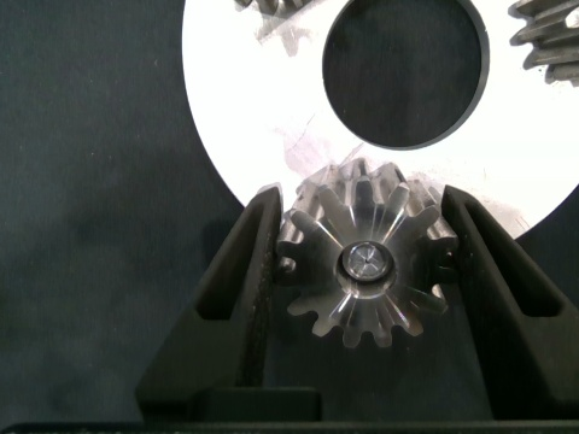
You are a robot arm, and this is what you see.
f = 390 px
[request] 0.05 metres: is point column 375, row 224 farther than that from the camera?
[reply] yes
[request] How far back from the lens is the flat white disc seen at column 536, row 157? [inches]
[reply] 4.7 inches
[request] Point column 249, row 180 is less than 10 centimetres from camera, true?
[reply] no
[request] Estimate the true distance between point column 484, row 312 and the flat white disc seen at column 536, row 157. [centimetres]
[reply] 6.4 centimetres
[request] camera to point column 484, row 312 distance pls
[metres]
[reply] 0.086 metres
